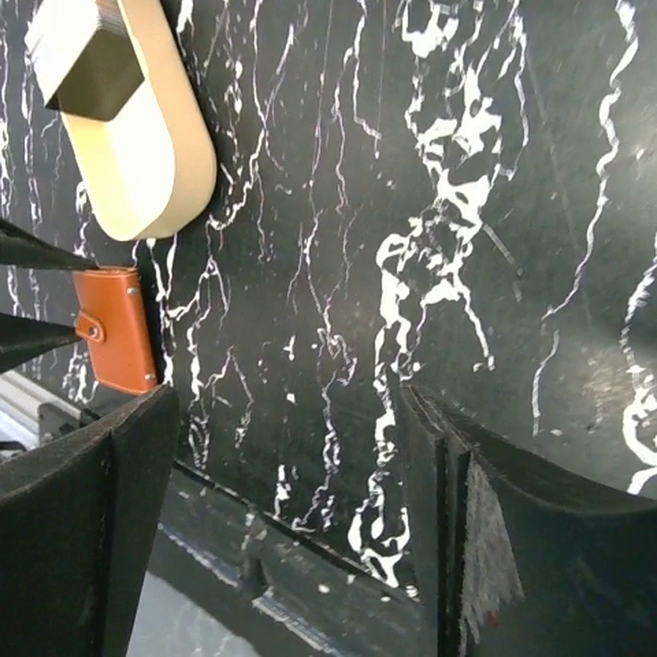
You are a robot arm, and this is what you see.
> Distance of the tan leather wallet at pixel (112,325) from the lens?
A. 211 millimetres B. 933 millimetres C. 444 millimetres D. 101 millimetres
C
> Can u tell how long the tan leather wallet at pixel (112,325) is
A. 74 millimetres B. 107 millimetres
B
